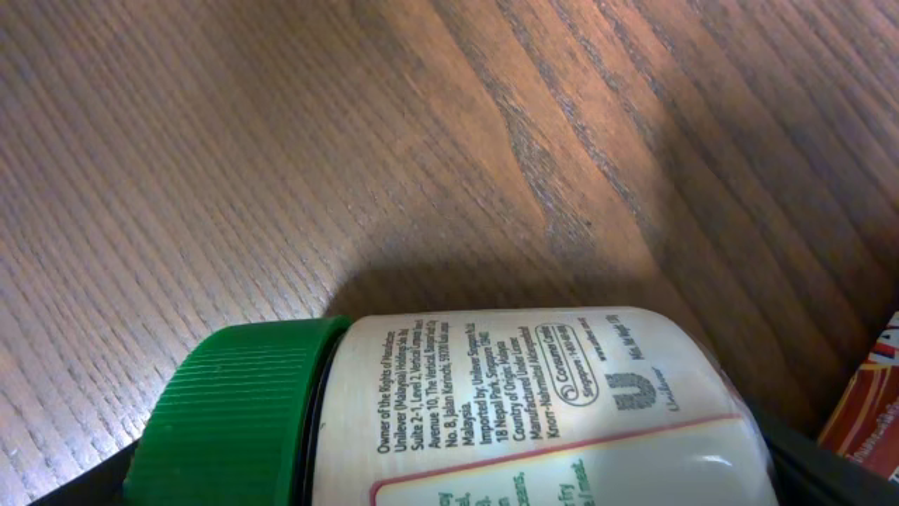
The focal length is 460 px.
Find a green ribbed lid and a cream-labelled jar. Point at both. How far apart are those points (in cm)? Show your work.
Green ribbed lid: at (232, 413), depth ≈ 6.5 cm
Cream-labelled jar: at (562, 409), depth ≈ 6.0 cm
Offset in the image plane ≈ 4.6 cm
Depth offset = 6.5 - 6.0 = 0.5 cm
Distance = √(offset in the image plane² + depth offset²) = √(4.6² + 0.5²) = 4.6 cm
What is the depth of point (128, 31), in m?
0.129
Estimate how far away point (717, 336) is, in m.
0.118
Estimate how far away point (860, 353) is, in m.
0.116
